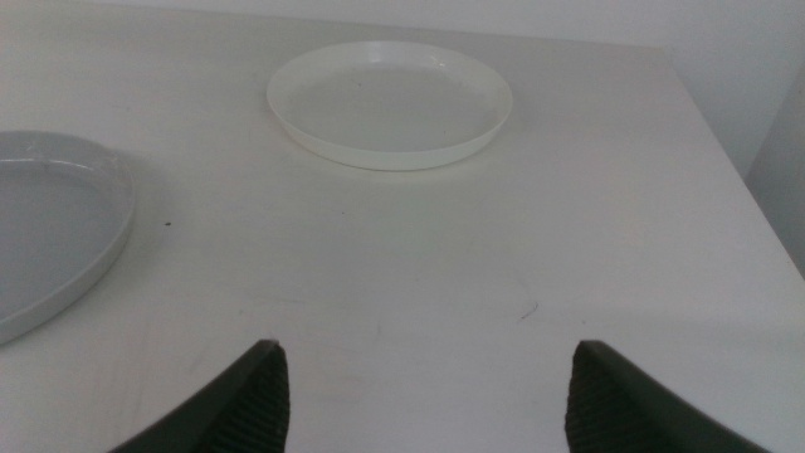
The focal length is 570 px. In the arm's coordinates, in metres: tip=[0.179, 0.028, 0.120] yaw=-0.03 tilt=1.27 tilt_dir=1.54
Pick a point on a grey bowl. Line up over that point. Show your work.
Grey bowl: at (50, 228)
Going straight down, the gripper lands: below the image
Error right in the image ≈ -0.209 m
Error up in the image ≈ 0.184 m
Image right, in the arm's axes = (cos(yaw), sin(yaw)) = (cos(-0.03), sin(-0.03)) = (1.000, -0.030)
Image up, in the arm's axes = (-sin(yaw), cos(yaw)) = (0.030, 1.000)
Move = error right × image right + error up × image up = -0.209 × (1.000, -0.030) + 0.184 × (0.030, 1.000) = (-0.203, 0.190) m
Target = tip + move = (0.179, 0.028) + (-0.203, 0.190) = (-0.024, 0.218) m
Length of the move = √((-0.203)² + 0.190²) = 0.278 m
Lined up already (within 0.02 m)? 0.278 ≥ 0.02, so no
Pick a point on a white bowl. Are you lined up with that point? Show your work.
White bowl: at (390, 105)
Going straight down, the gripper lands: below the image
Error right in the image ≈ -0.017 m
Error up in the image ≈ 0.347 m
Image right, in the arm's axes = (cos(yaw), sin(yaw)) = (cos(-0.03), sin(-0.03)) = (1.000, -0.030)
Image up, in the arm's axes = (-sin(yaw), cos(yaw)) = (0.030, 1.000)
Move = error right × image right + error up × image up = -0.017 × (1.000, -0.030) + 0.347 × (0.030, 1.000) = (-0.007, 0.348) m
Target = tip + move = (0.179, 0.028) + (-0.007, 0.348) = (0.172, 0.376) m
Length of the move = √((-0.007)² + 0.348²) = 0.348 m
Lined up (within 0.02 m)? 0.348 ≥ 0.02, so no
